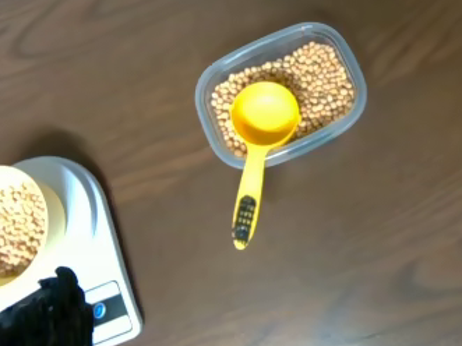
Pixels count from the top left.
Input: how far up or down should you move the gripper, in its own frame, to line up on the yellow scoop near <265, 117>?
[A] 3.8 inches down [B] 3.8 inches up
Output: A
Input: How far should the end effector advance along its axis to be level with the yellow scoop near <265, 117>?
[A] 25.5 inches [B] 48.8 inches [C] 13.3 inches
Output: C
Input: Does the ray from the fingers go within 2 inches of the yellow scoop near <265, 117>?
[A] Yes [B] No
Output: B
